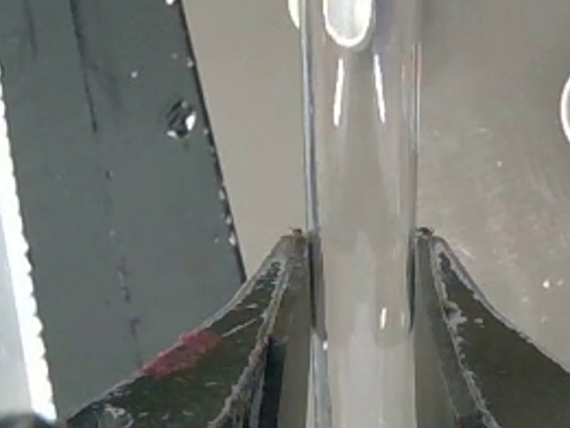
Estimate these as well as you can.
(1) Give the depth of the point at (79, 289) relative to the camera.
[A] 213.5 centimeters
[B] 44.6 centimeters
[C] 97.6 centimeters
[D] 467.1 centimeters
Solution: B
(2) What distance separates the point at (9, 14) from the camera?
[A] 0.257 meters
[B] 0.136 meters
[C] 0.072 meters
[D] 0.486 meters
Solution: D
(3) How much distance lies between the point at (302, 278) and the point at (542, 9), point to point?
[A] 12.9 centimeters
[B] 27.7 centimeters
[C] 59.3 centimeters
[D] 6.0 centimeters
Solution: B
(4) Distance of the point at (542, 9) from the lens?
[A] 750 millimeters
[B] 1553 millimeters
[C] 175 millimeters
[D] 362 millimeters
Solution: D
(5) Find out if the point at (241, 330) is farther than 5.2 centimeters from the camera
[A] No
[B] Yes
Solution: B
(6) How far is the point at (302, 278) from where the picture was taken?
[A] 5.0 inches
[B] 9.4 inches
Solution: A
